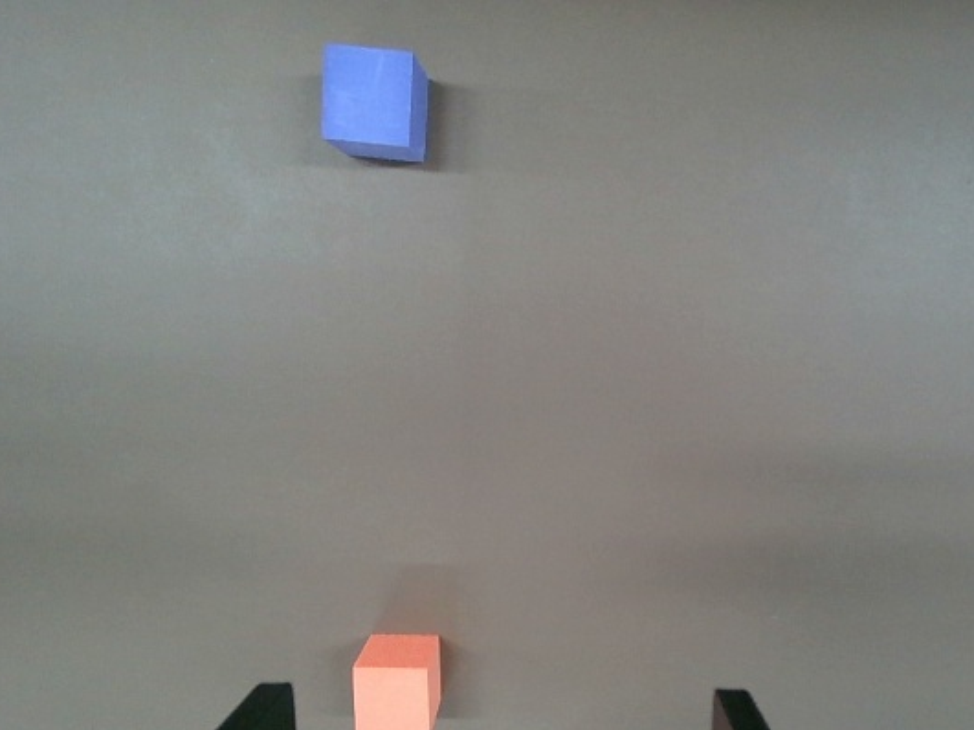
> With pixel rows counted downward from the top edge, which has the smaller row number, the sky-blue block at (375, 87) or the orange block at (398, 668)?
The sky-blue block
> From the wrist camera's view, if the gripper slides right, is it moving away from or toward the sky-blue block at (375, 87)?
Away from
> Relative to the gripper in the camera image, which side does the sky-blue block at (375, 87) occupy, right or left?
Left
